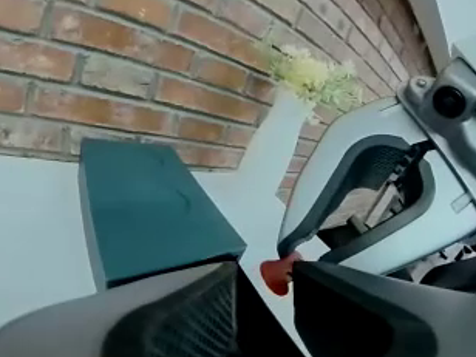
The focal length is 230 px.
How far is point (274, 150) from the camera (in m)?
0.43
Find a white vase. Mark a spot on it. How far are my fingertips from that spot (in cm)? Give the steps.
Where the fingertips would meet: at (276, 258), depth: about 11.0 cm
White vase: at (265, 163), depth: about 44.0 cm
Ahead = object depth - fingertip depth = 44.0 - 11.0 = 33.0 cm
Right of the fingertips: about 0.1 cm
Down from the fingertips: about -3.1 cm
Distance = sqrt(ahead^2 + right^2 + down^2) = sqrt(33.0^2 + 0.1^2 + (-3.1)^2) = 33.1 cm
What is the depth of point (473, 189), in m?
0.10
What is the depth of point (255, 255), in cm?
34.9
